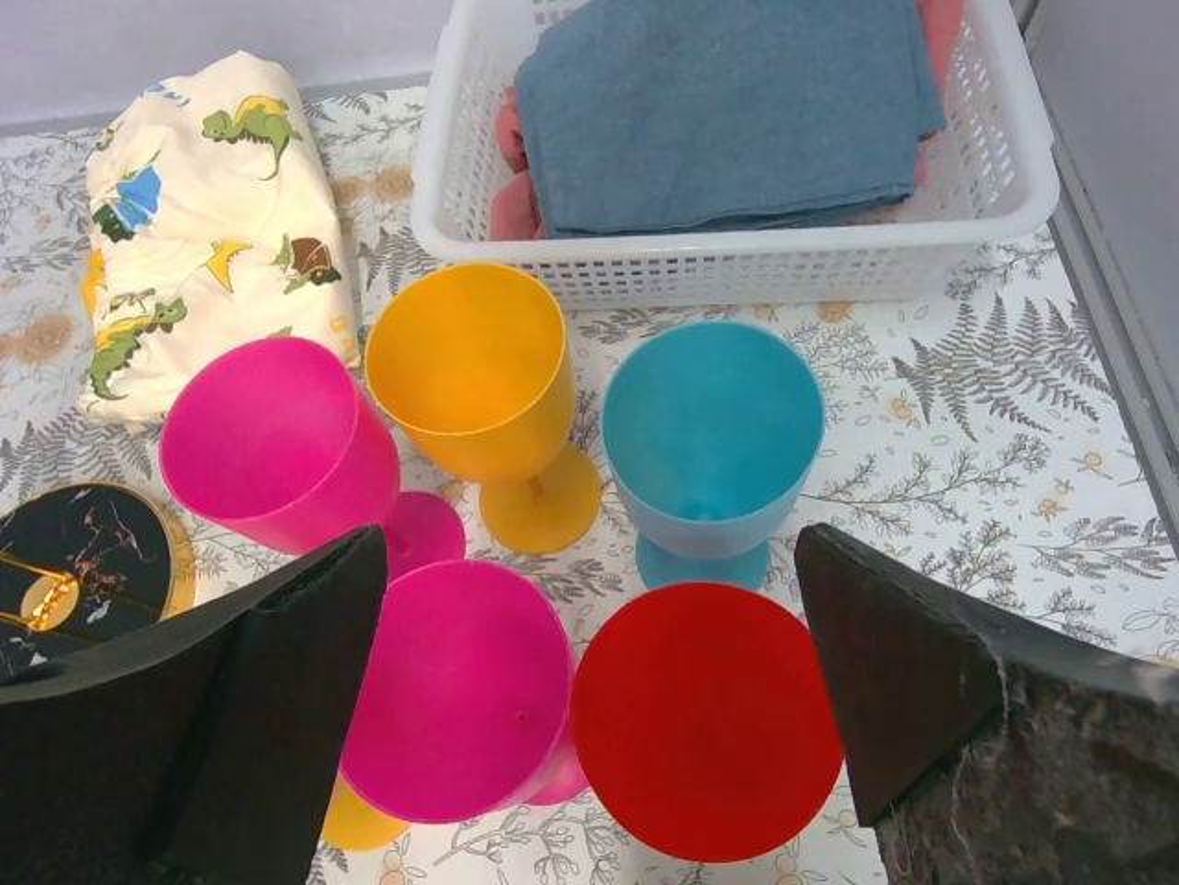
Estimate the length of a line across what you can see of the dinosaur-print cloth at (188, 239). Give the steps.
Physical size ≈ 18.0 cm
Edges: (88, 270), (331, 197)
Apparent size = sqrt((331 - 88)^2 + (270 - 197)^2) = 254 px
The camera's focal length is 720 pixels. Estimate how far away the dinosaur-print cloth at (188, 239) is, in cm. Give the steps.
Distance = focal length * physical size / apparent size = 720 * 18.0 / 254 = 51.0 cm
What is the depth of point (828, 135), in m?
0.438
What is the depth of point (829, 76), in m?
0.433
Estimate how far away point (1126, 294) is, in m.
0.464
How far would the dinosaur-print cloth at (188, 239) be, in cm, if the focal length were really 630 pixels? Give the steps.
Distance = focal length * physical size / apparent size = 630 * 18.0 / 254 = 44.6 cm
